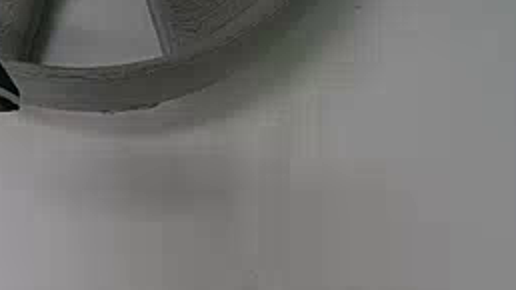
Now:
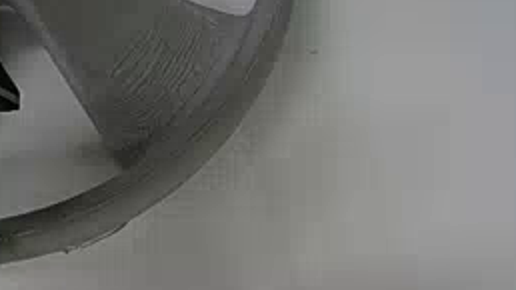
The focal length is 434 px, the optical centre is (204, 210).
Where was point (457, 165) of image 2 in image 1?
[454, 137]
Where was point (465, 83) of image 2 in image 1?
[486, 67]
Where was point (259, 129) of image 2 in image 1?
[289, 60]
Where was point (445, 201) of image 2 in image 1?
[433, 164]
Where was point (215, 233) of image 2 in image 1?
[228, 136]
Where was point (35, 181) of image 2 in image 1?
[94, 53]
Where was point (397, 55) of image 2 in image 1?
[432, 27]
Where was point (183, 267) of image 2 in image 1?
[194, 155]
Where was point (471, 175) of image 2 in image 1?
[464, 149]
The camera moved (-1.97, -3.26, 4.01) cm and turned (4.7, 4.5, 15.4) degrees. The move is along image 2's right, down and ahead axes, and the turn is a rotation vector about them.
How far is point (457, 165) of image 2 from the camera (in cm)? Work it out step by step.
Match in image 1: (454, 137)
Lens distortion: small
Without the rotation = (454, 137) rotated by (-4.7, -4.5, -15.4) degrees = (386, 119)
Parallax in x = 386 − 457 = -71 px
Pixels from centre = 386 − 204 = 182 px
Depth = (focal length × move right − pixels from centre × move ahead) / parallax = (434 × (-1.97) − 182 × 4.01) / (-71) = (-854.98 − 729.82) / (-71) = -1584.8 / (-71) = 22.3 cm
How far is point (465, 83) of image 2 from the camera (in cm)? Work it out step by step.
Match in image 1: (486, 67)
Lens distortion: small
Without the rotation = (486, 67) rotated by (-4.7, -4.5, -15.4) degrees = (394, 50)
Parallax in x = 394 − 465 = -71 px
Pixels from centre = 394 − 204 = 190 px
Depth = (focal length × move right − pixels from centre × move ahead) / parallax = (434 × (-1.97) − 190 × 4.01) / (-71) = (-854.98 − 761.9) / (-71) = -1616.88 / (-71) = 22.8 cm
